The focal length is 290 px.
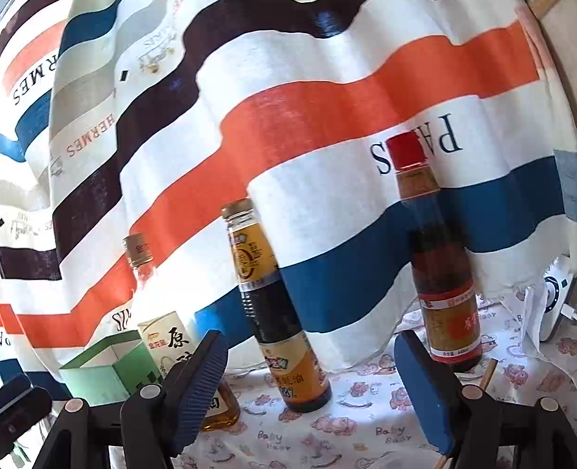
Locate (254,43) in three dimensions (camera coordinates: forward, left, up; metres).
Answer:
(0.214, 0.033, 0.171)

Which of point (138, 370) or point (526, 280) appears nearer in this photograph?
point (526, 280)

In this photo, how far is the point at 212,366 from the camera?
0.307 feet

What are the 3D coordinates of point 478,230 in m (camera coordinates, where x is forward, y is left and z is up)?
(0.223, -0.173, 0.007)

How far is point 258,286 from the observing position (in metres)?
0.280

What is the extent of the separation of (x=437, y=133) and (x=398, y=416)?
0.275 m

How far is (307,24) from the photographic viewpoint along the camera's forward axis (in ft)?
0.843

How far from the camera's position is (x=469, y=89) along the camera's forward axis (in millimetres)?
192

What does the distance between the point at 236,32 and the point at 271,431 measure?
41.0 centimetres

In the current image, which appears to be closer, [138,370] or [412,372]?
[412,372]

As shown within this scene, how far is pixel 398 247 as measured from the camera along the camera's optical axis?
0.276 meters

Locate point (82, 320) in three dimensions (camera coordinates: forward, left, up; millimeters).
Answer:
(372, 347, -133)

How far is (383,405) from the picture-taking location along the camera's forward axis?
250 millimetres

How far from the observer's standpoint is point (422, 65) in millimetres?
205

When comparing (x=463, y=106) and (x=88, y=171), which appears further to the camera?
(x=88, y=171)

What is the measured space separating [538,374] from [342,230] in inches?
10.17

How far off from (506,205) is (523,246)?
47mm

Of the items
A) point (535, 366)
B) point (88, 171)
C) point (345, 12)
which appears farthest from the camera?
point (88, 171)

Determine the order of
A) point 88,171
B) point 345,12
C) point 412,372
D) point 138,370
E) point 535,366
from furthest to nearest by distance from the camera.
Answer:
1. point 88,171
2. point 138,370
3. point 345,12
4. point 535,366
5. point 412,372

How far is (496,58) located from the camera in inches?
7.27

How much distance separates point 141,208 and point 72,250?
0.479 ft

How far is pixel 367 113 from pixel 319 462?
1.282 ft

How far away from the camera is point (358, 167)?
25.7 centimetres
